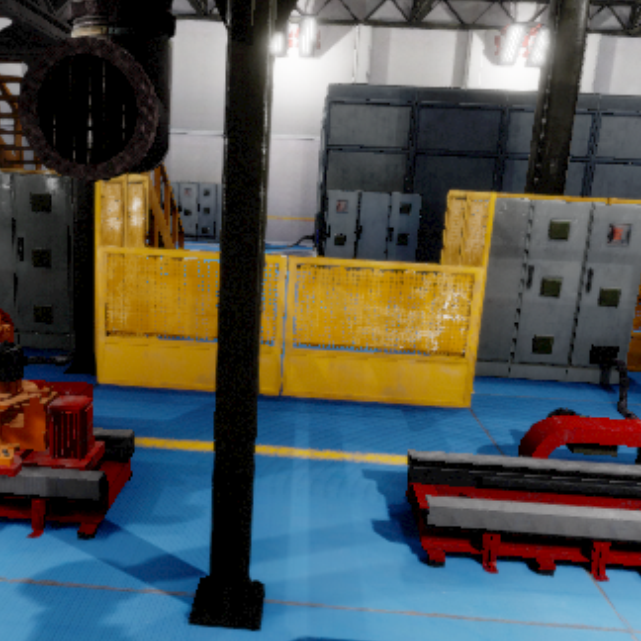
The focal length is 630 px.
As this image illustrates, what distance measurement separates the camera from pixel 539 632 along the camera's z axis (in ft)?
11.1

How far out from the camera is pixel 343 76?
2342 cm

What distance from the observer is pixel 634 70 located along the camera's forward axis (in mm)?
23636

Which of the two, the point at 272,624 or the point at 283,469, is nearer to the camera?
the point at 272,624

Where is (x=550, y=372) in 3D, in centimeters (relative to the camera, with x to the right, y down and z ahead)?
(283, 66, 814)

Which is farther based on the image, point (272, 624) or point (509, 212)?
point (509, 212)

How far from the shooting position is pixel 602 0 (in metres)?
23.1

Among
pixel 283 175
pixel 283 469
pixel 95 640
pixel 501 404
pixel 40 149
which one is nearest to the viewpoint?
pixel 40 149

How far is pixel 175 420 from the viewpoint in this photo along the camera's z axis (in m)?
5.86

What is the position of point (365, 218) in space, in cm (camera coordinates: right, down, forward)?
(94, -228, 1431)

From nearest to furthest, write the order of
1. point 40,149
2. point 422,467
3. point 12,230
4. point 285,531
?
point 40,149 → point 285,531 → point 422,467 → point 12,230

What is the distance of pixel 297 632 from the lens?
126 inches

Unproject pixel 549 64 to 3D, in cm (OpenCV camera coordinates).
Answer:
(309, -351, 897)

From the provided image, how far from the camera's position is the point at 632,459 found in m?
5.81

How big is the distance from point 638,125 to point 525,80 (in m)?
9.92

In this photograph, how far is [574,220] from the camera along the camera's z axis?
7739mm

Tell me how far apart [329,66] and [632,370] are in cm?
1797

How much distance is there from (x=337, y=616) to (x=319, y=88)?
73.9ft

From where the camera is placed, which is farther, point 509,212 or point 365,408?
point 509,212

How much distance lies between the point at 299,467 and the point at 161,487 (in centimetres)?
113

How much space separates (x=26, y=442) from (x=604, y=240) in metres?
6.72

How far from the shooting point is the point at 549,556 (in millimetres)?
3965

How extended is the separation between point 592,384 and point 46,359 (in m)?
6.66
